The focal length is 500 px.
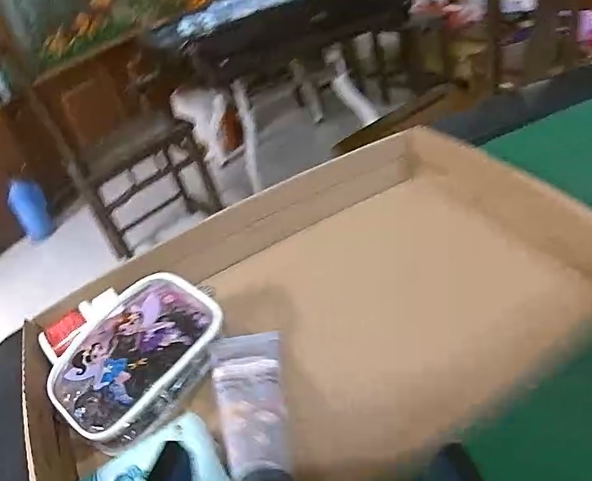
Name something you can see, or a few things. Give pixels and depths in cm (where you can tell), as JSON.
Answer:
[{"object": "clear pouch", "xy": [131, 366]}, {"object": "cardboard box", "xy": [482, 264], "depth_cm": 27.4}]

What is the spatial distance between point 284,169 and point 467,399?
204.5cm

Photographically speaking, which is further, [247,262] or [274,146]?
[274,146]

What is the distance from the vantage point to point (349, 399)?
0.222m

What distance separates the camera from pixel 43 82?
245.9 cm

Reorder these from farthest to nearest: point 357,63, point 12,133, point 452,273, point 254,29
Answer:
point 357,63, point 12,133, point 254,29, point 452,273

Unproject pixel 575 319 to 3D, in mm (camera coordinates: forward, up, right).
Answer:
(223, -35, 141)

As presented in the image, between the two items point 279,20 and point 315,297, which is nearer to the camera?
point 315,297

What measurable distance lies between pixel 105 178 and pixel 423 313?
145.1 centimetres

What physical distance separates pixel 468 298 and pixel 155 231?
190.7cm

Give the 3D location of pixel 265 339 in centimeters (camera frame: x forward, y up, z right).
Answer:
(24.9, -5.0, -1.6)

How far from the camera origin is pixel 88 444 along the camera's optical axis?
22.3 cm

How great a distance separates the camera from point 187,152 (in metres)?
1.628

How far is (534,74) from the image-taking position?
82.1 cm

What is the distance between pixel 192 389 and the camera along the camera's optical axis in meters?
0.237

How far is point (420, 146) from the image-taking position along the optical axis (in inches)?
13.92

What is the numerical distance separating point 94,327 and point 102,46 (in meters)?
2.810

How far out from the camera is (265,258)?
0.333 m
